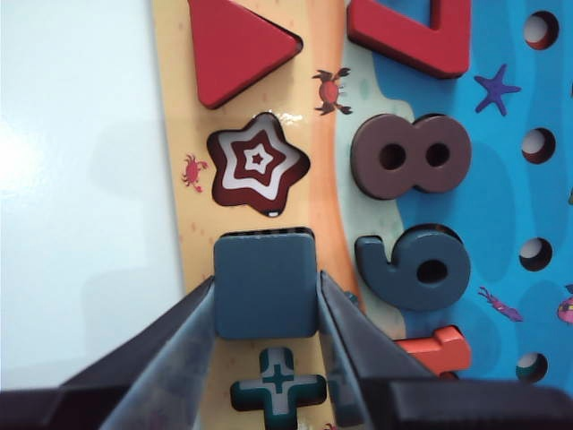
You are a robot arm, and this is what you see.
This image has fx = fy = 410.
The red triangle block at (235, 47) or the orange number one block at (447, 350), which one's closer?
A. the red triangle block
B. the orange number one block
A
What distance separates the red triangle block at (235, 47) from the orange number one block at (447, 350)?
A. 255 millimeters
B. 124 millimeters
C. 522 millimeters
B
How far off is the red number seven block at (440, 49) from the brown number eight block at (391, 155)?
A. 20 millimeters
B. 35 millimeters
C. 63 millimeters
B
